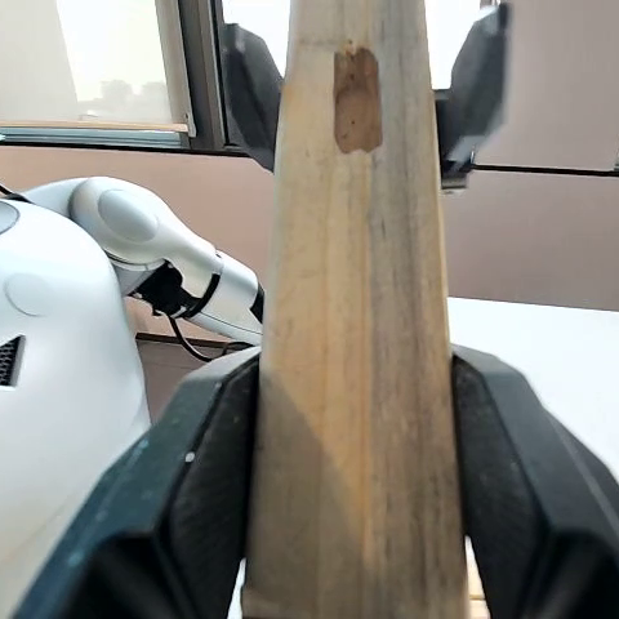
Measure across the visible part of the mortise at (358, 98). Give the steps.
True span ≈ 1.2 cm
Endpoints: (333, 100), (379, 98)
Span in pixels = √((379 - 333)² + (100 - 98)²) = 46 px
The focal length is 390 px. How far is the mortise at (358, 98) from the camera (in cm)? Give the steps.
Distance from the camera = focal length · true span / span in pixels = 390 · 1.2 / 46 = 10.2 cm
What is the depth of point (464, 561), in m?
0.073
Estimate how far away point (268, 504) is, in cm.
7.5
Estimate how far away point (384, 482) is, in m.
0.074
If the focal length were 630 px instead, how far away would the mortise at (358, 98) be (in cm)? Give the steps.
Distance from the camera = focal length · true span / span in pixels = 630 · 1.2 / 46 = 16.4 cm
